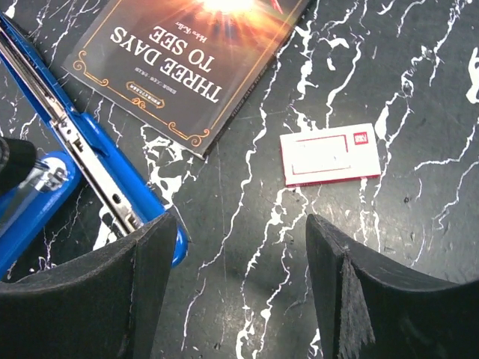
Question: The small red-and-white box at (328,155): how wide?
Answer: 3.9 centimeters

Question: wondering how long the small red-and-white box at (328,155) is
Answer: 6.8 centimeters

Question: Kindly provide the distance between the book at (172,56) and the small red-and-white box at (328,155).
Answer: 15.4 centimeters

